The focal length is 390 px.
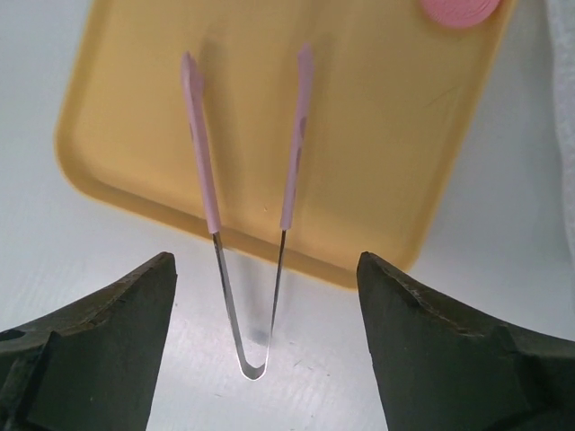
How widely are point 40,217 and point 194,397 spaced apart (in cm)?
15.0

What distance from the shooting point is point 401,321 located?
0.10 m

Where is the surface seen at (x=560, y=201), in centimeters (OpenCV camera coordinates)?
(15.8, -0.8, 22.9)

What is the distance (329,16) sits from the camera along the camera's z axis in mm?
224

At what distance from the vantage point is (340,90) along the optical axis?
227 mm

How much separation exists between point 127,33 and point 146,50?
1.6 cm

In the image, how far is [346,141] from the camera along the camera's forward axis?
22.9 centimetres

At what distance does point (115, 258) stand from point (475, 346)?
22.0cm

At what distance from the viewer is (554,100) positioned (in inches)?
8.75

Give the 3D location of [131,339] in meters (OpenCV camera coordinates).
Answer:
(-0.040, 0.032, 0.098)

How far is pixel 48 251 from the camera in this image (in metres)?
0.24

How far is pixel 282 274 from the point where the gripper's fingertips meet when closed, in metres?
0.09

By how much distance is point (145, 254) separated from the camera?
23.7 cm

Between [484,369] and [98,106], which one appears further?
[98,106]

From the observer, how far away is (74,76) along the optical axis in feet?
0.74

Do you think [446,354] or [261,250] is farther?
[261,250]

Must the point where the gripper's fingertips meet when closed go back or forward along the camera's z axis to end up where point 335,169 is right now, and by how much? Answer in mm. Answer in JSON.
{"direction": "forward", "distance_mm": 81}

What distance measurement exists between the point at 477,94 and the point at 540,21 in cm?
5.4

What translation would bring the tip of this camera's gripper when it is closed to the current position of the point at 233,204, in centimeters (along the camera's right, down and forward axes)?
(-2.5, -2.4, 8.4)

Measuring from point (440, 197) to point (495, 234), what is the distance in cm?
4.1

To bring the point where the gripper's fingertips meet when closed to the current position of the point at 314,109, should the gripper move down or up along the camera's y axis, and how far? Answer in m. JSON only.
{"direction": "up", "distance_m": 0.079}

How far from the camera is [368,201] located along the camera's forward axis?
231 mm

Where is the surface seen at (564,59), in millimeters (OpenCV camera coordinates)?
(155, -87, 221)

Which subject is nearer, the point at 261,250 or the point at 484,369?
the point at 484,369

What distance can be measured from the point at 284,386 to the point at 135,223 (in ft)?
0.45
